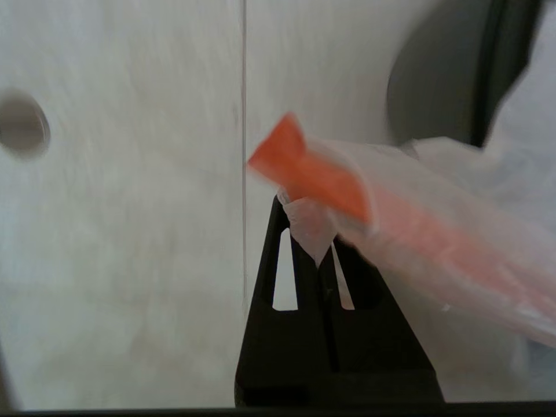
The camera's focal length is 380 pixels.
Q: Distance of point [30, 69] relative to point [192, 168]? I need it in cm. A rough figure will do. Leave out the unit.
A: 17
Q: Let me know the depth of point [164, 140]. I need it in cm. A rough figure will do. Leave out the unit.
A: 36
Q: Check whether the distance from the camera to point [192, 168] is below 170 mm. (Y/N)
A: N.
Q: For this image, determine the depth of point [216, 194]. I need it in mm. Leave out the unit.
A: 374
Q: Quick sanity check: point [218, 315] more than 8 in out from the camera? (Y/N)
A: Y.
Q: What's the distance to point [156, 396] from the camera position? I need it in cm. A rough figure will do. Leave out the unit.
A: 45
